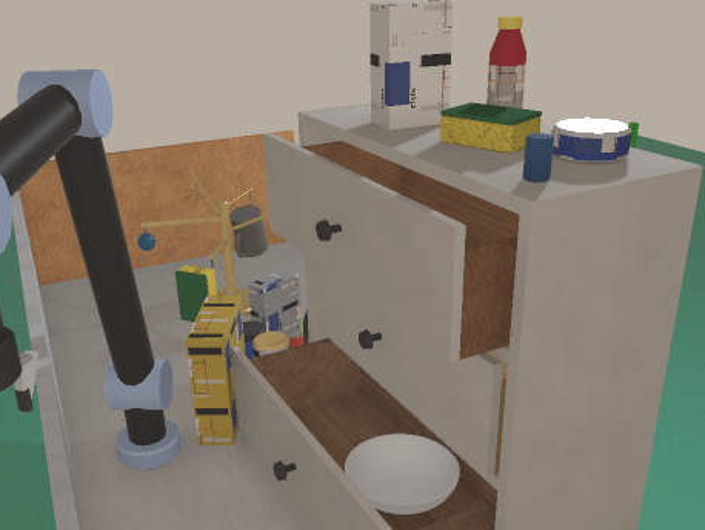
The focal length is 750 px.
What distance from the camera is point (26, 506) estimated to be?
2.302 metres

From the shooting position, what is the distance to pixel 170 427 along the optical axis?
1236mm

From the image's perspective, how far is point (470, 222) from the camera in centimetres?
110.7

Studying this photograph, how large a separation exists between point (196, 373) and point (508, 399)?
1.843ft

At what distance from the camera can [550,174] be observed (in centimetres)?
79.0

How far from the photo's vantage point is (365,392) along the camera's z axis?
1.351 m

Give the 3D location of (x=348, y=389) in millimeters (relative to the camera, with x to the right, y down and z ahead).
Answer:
(-7, 224, 1349)

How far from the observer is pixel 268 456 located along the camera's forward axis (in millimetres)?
1150

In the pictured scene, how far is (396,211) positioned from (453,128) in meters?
0.181

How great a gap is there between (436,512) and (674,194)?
53.8 centimetres

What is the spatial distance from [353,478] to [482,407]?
323 millimetres

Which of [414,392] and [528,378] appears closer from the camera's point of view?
[528,378]

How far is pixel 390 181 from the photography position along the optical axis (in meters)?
1.244

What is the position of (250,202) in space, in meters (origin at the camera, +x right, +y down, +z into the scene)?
(-0.279, -0.170, 2.049)

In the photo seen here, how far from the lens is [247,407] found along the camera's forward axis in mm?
1201
